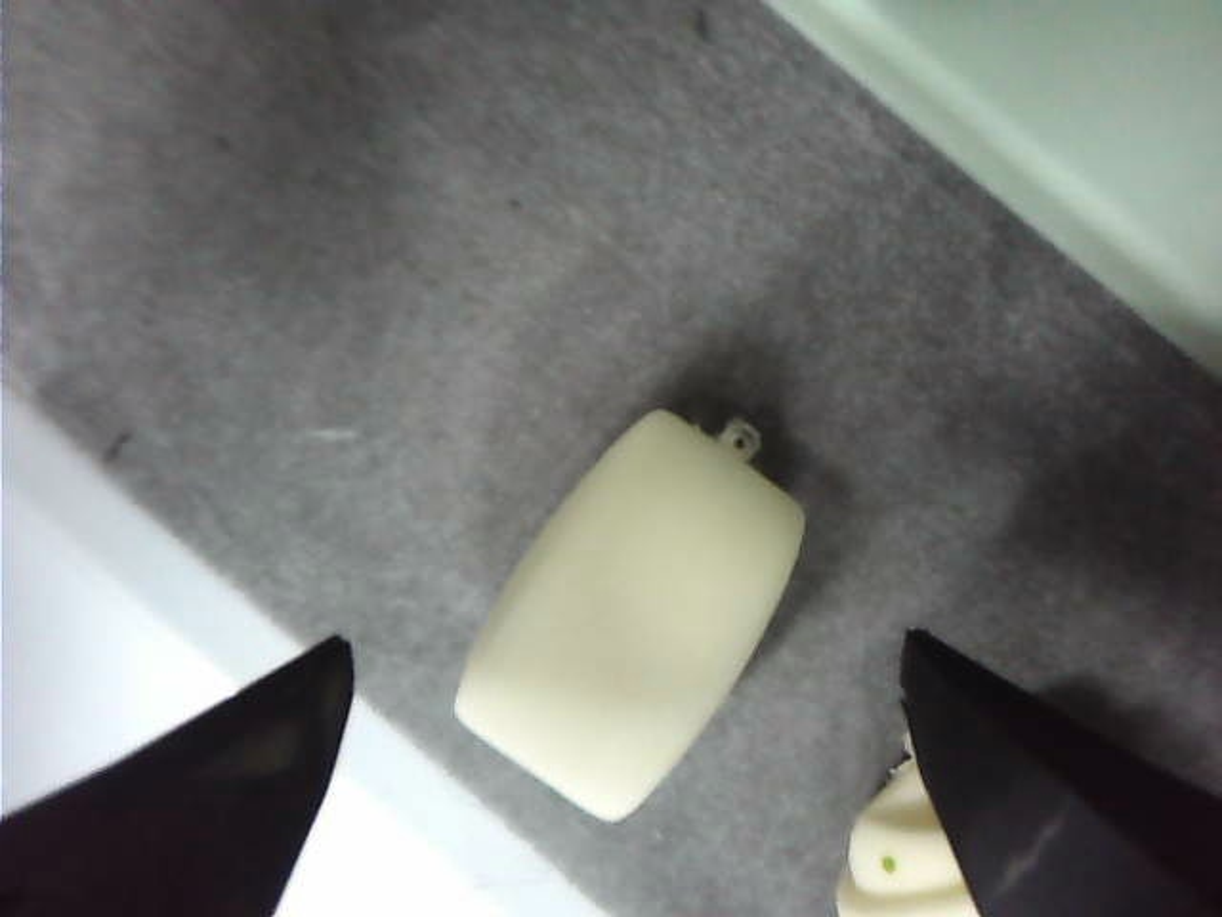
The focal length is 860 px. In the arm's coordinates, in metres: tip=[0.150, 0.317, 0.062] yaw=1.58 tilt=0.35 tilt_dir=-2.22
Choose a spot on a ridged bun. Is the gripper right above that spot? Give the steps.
Ridged bun: pixel (917, 870)
Spot straight below the gripper: (633, 662)
Offset right in the image: about 0.043 m
Offset up in the image: about -0.037 m
Image right, in the arm's axes = (cos(yaw), sin(yaw)) = (cos(1.58), sin(1.58)) = (-0.009, 1.000)
Image up, in the arm's axes = (-sin(yaw), cos(yaw)) = (-1.000, -0.009)
Move = offset right * image right + offset up * image up = 0.043 * (-0.009, 1.000) + (-0.037) * (-1.000, -0.009) = (0.037, 0.043) m
Goal = tip + move = (0.150, 0.317) + (0.037, 0.043) = (0.187, 0.360) m
Length of the move = sqrt(0.037^2 + 0.043^2) = 0.057 m
Lined up (within 0.02 m)? 0.057 >= 0.02, so no
